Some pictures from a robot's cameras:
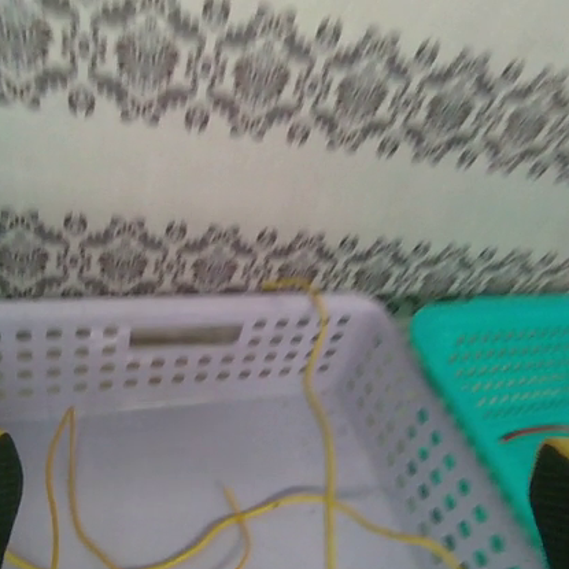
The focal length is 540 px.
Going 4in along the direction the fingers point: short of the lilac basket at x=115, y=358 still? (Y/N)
Y
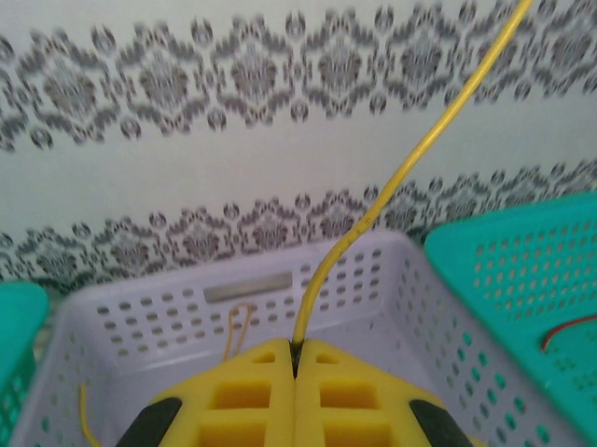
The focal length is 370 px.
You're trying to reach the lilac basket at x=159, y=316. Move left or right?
left
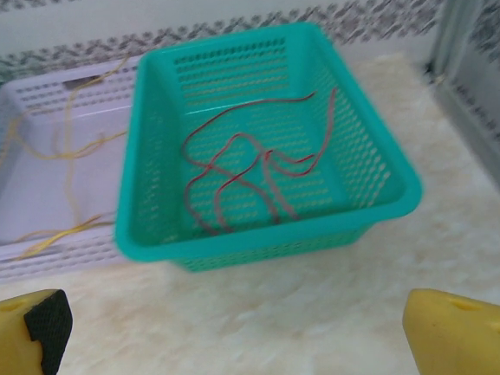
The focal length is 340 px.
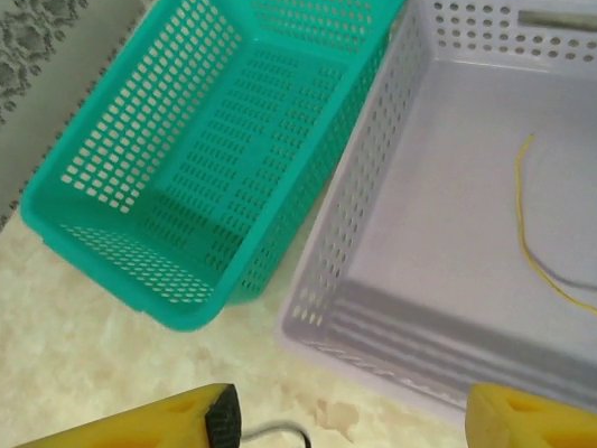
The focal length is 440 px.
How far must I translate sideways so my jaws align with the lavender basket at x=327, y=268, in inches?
left: 0.7in
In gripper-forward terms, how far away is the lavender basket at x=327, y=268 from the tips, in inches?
roughly 9.9in
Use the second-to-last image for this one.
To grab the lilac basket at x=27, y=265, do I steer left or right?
left
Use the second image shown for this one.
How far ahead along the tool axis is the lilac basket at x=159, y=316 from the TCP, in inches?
roughly 5.7in
